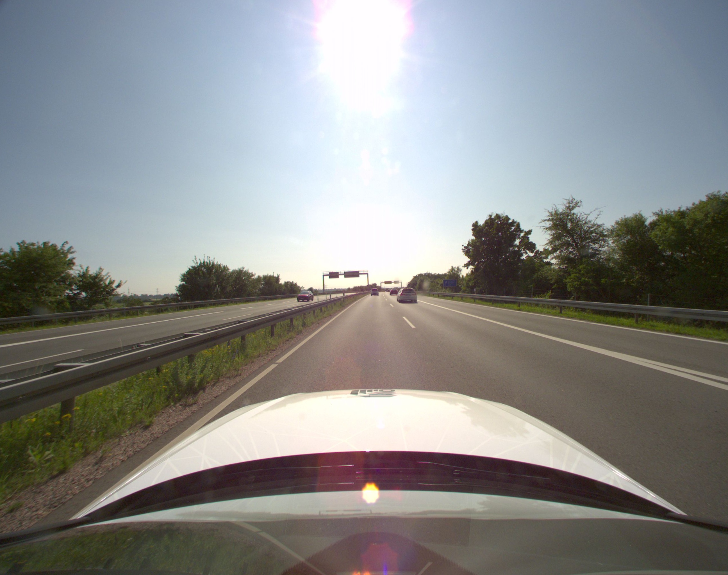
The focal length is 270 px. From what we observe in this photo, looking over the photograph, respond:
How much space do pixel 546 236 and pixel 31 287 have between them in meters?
34.4

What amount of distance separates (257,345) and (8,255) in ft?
74.5

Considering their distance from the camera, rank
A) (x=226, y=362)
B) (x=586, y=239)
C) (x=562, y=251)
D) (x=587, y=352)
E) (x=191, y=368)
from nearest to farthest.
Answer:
(x=191, y=368) < (x=226, y=362) < (x=587, y=352) < (x=586, y=239) < (x=562, y=251)

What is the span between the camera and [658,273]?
13.3m

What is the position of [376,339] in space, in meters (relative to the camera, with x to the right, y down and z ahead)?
(0.21, 1.56, 8.11)

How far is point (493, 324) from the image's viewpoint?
35.2ft

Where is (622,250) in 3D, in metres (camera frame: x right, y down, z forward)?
(12.29, -1.68, 13.23)

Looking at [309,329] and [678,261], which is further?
[678,261]

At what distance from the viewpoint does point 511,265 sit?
26824 mm

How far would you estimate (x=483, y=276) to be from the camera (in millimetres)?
28144

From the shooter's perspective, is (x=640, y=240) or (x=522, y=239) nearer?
(x=640, y=240)

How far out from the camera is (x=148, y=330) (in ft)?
41.3

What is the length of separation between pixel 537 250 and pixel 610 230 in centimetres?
1482

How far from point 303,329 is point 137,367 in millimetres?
6804

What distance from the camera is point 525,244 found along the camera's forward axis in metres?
28.9

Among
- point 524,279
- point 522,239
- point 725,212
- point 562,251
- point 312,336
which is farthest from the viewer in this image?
point 522,239

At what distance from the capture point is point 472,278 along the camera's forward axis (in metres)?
28.9

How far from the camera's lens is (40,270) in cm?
1815

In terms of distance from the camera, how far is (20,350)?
857 centimetres

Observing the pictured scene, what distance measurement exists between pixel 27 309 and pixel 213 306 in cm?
1314

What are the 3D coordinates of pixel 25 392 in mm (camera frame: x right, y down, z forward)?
(-3042, 928, 2408)

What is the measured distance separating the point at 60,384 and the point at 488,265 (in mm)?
30149

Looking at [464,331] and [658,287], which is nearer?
[464,331]
